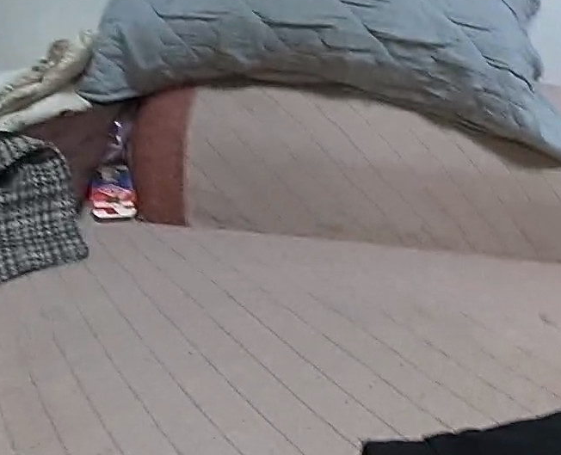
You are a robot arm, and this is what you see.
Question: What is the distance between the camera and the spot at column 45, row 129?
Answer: 0.657m

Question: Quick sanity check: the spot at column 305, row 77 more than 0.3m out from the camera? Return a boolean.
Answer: True

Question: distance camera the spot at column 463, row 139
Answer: 0.651m

